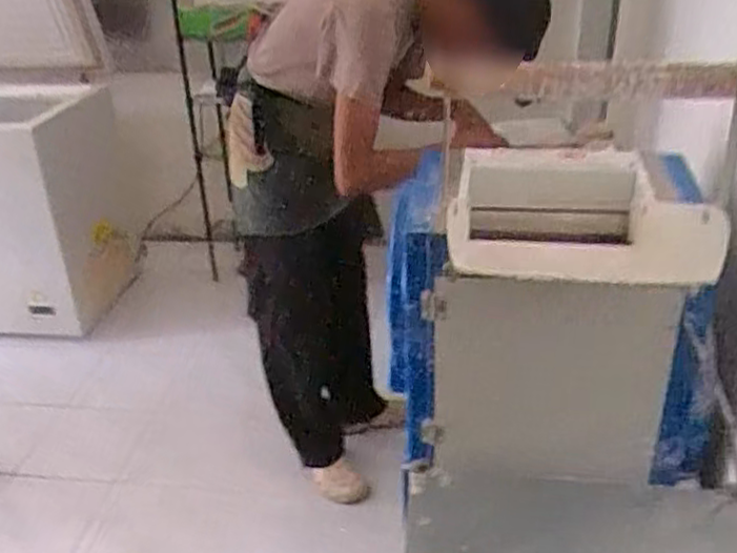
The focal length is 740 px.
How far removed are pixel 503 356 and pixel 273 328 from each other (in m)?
1.248

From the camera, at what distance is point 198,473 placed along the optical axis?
2067mm

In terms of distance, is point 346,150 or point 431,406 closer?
point 431,406

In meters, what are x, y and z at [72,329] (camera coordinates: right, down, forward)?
(-1.057, 0.189, 2.638)

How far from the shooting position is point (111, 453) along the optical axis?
7.386 feet

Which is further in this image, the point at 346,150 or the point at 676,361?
the point at 346,150

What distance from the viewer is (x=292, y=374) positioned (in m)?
2.090

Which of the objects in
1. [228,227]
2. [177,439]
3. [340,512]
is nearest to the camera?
[340,512]

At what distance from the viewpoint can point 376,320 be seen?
192.0cm

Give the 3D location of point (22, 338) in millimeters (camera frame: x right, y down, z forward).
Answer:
(-1201, 214, 2567)

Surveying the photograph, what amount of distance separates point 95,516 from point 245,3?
59.66 inches

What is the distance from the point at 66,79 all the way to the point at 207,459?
57.61 inches

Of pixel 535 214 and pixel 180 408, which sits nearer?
pixel 535 214

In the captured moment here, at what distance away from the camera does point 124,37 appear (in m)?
2.545

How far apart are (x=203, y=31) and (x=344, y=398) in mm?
1243

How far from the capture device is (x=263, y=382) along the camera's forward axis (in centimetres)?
214.6

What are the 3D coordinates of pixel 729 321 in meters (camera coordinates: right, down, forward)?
(0.404, 0.050, 0.836)

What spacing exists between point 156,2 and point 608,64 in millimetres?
2202

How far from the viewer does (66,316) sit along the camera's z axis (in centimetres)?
259.1

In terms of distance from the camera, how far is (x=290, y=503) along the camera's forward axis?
1.925 m

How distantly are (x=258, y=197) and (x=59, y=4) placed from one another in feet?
4.029

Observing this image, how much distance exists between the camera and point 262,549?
71.70 inches

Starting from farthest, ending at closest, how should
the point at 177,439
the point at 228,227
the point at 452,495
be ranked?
the point at 228,227 → the point at 177,439 → the point at 452,495
